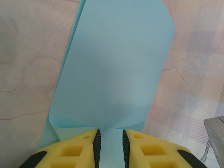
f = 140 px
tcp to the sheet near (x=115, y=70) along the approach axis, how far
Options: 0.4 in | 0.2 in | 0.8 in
0.8 in
